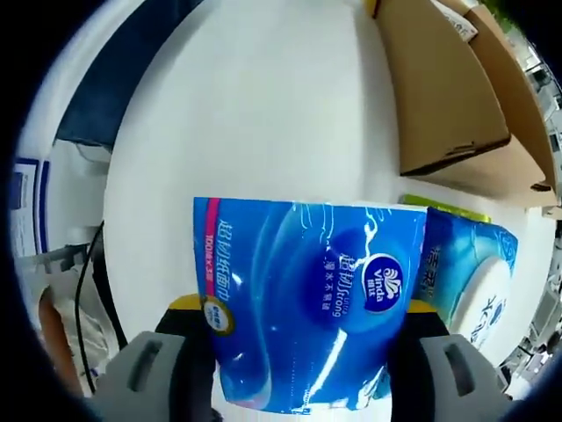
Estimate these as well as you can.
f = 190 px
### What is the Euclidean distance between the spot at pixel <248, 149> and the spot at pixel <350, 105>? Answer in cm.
8.1 cm.

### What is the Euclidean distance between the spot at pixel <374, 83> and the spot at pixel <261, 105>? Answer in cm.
9.6 cm.

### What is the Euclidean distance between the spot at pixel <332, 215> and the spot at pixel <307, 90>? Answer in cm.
10.7 cm.

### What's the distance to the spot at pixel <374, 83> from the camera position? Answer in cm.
11.4 cm.

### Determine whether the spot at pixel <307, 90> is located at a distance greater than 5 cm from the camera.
Yes.

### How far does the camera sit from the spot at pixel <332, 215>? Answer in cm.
6.1 cm.

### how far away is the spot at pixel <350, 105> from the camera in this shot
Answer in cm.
11.5 cm.

